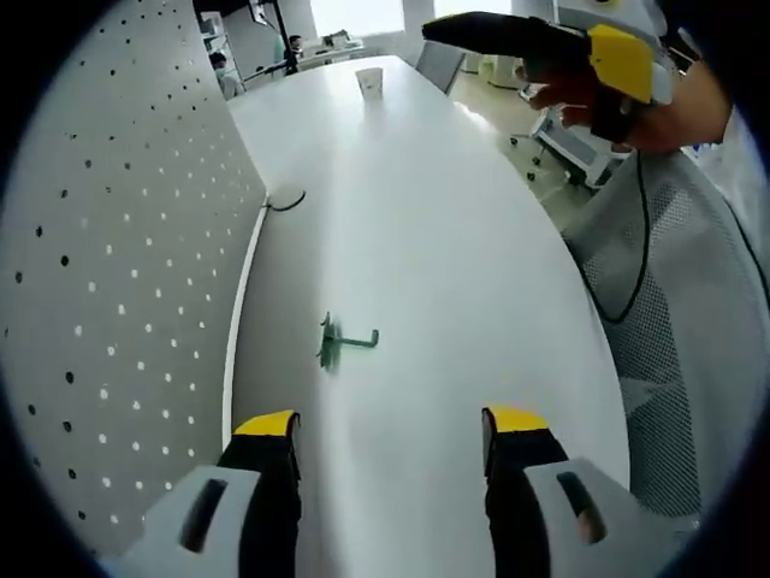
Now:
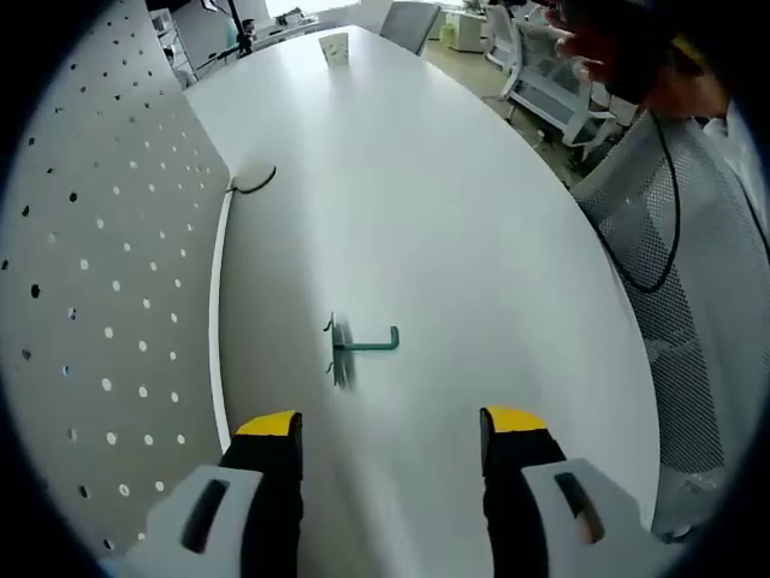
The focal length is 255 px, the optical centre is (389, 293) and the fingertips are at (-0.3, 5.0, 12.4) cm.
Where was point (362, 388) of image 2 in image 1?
[343, 374]
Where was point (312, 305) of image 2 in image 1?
[316, 305]
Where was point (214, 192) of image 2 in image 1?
[250, 205]
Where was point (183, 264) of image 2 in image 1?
[206, 266]
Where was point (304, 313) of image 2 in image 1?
[309, 311]
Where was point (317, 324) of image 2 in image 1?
[317, 320]
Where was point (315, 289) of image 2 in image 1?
[322, 293]
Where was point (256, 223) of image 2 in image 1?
[284, 238]
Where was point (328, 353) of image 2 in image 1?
[320, 342]
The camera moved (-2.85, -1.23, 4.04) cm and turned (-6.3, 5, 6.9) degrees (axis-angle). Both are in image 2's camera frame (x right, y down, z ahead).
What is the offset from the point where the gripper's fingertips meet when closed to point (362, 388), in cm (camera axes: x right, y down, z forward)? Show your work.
Same point in image 1: (343, 374)
Lens distortion: small
Without the rotation = (343, 374) rotated by (6.3, -5, -6.9) degrees = (330, 351)
Shift in y = 351 − 388 = -37 px
Pixels from centre = 351 − 293 = 58 px
Depth = (focal length × move down − pixels from centre × move ahead) / shift = (255 × (-1.23) − 58 × 4.04) / (-37) = (-313.65 − 234.32) / (-37) = -547.97 / (-37) = 14.8 cm
Right of the camera ≈ -1.6 cm
Down from the camera ≈ 5.8 cm
Offset = (right, down, depth) − fingertips = (-1.6, 5.8, 14.8) − (-0.3, 5.0, 12.4) = (-1.3, 0.8, 2.4) cm
Would the fingertips close on that exact spot? no
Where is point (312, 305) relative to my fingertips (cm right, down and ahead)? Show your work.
Same point in image 1: (316, 305)
Lens distortion: small
Without the rotation = (316, 305) rotated by (6.3, -5, -6.9) degrees = (292, 287)
Shift in x = 292 − 312 = -20 px
Pixels from centre = 292 − 389 = -97 px
Depth = (focal length × move right − pixels from centre × move ahead) / shift = (255 × (-2.85) − (-97) × 4.04) / (-20) = (-726.75 − (-391.88)) / (-20) = -334.87 / (-20) = 16.7 cm
Right of the camera = (x − centre x) × depth / focal length = (312 − 389) × 16.7 / 255 = -5.0 cm
Down from the camera = (y − centre y) × depth / focal length = (305 − 293) × 16.7 / 255 = 0.8 cm
Offset = (right, down, depth) − fingertips = (-5.0, 0.8, 16.7) − (-0.3, 5.0, 12.4) = (-4.7, -4.2, 4.3) cm
Would the fingertips close on that exact spot? no
